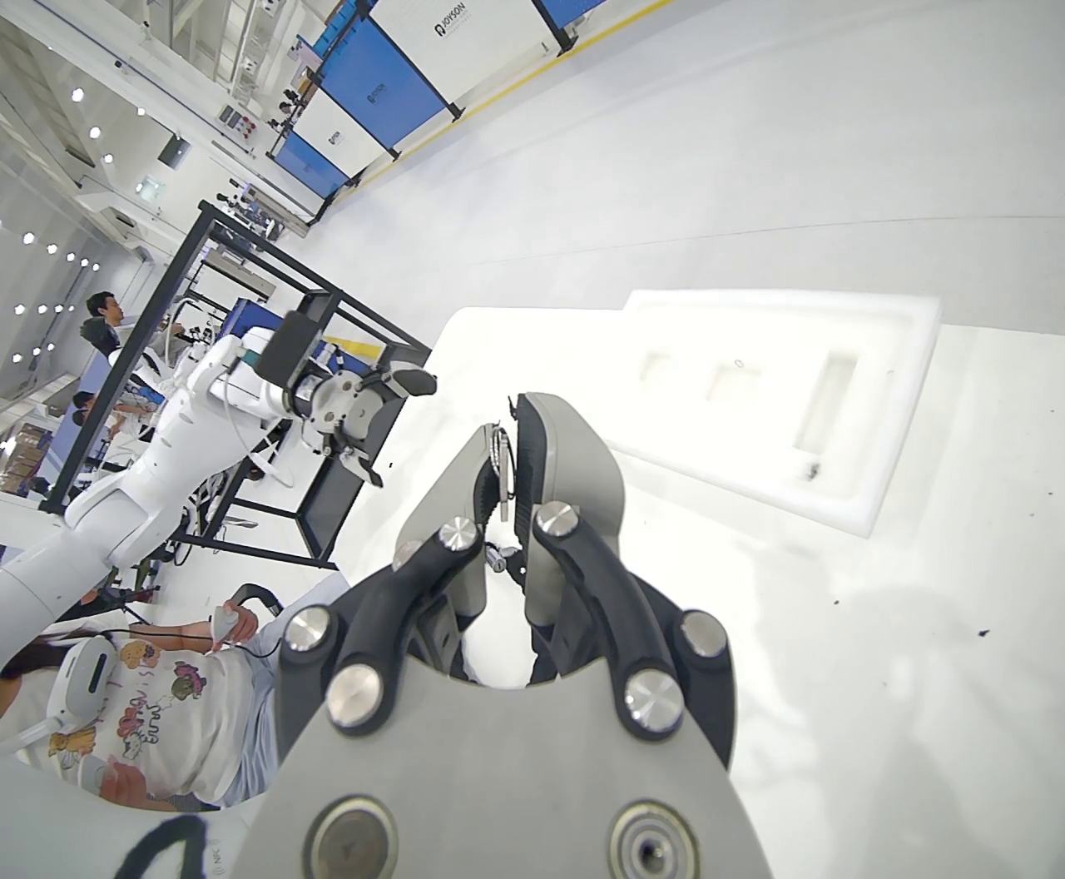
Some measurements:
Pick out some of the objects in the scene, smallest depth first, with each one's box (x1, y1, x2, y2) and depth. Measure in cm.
white partition panel: [592, 291, 939, 537]; 34.5 cm
black metal frame rack: [40, 201, 431, 569]; 134.0 cm
white partition panel: [370, 0, 555, 102]; 287.1 cm
blue partition panel: [321, 20, 445, 148]; 339.7 cm
white partition panel: [293, 90, 384, 177]; 420.3 cm
blue partition panel: [274, 132, 348, 198]; 479.9 cm

